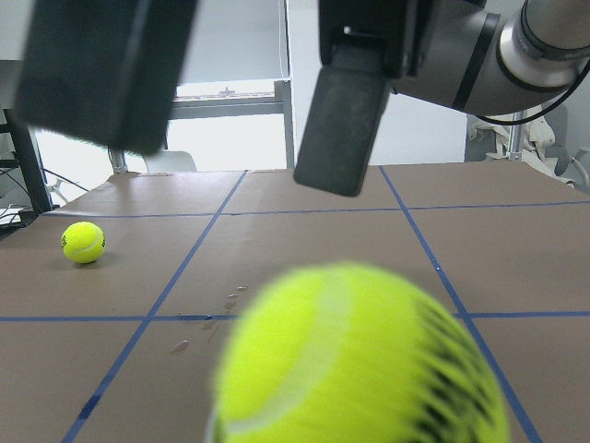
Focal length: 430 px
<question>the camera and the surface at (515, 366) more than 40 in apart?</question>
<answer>no</answer>
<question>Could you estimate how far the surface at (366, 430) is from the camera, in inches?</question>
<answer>Close to 5.3 in.</answer>
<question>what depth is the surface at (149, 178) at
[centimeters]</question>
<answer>The camera is 124.2 cm from the surface at (149, 178).</answer>
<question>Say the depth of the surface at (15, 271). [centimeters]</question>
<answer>Roughly 69.8 cm from the viewpoint.</answer>
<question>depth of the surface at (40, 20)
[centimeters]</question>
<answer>Roughly 10.6 cm.</answer>
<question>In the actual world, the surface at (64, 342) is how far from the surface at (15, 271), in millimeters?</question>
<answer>It's about 268 mm.</answer>
